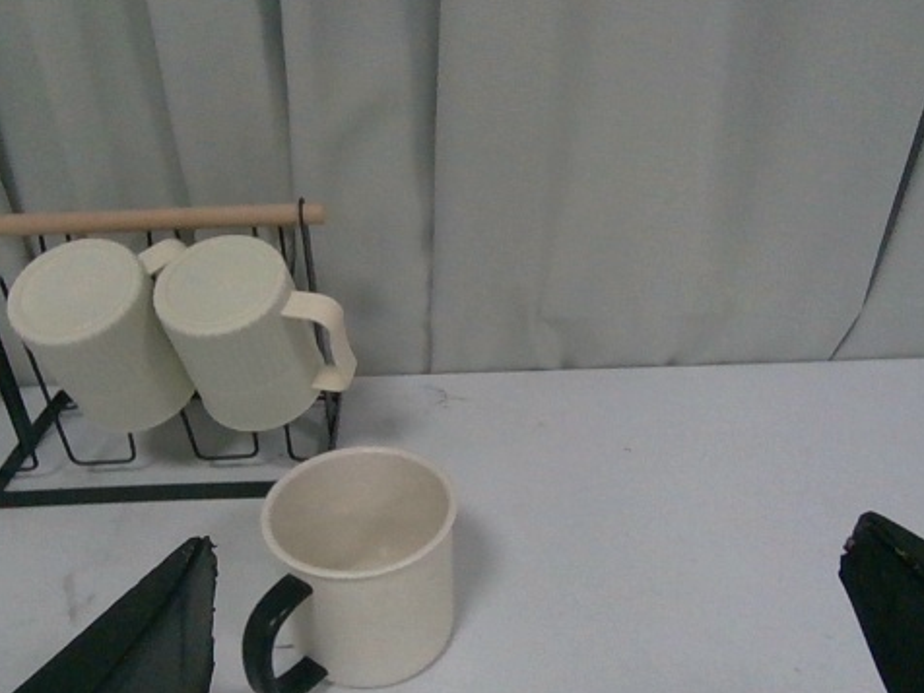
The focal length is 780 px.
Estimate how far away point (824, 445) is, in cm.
54.8
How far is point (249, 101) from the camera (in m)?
0.487
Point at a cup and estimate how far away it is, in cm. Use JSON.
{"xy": [360, 519], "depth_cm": 43.6}
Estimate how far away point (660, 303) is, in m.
0.599
